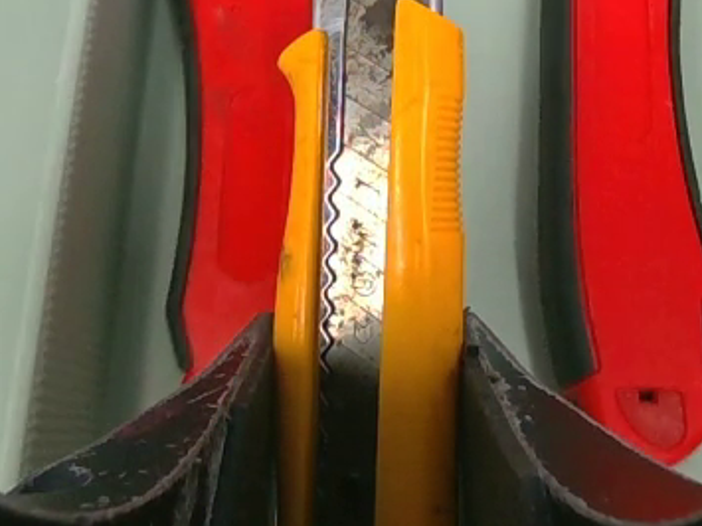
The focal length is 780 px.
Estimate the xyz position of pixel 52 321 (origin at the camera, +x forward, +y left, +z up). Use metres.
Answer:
(0.141, 0.053, -0.010)

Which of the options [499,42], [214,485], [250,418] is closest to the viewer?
[214,485]

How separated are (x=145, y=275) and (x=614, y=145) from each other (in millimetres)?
107

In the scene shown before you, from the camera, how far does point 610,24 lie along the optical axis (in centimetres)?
17.5

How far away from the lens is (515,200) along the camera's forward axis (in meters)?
0.180

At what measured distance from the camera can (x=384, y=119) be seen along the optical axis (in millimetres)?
116

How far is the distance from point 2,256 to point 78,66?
119 millimetres

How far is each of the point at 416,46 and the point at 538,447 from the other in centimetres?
6.2

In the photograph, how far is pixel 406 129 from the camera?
11.5cm

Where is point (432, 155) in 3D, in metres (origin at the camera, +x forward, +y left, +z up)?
(0.115, -0.012, 0.016)

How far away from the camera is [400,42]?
0.381 ft

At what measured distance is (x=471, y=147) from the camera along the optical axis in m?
0.183

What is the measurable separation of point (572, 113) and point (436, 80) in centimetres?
6.6

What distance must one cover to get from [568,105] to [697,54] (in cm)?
4.5

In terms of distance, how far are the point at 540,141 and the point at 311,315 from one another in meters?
0.086

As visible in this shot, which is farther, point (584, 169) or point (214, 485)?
point (584, 169)

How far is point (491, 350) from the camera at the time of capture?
0.395ft

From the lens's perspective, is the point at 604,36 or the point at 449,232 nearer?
the point at 449,232

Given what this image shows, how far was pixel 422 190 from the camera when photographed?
114 millimetres

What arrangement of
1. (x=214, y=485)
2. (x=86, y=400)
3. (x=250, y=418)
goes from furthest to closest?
(x=86, y=400) > (x=250, y=418) > (x=214, y=485)

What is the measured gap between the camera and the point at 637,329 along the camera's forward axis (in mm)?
156

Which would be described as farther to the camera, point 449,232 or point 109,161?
point 109,161

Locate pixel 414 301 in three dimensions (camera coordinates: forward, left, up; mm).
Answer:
(113, -9, -5)
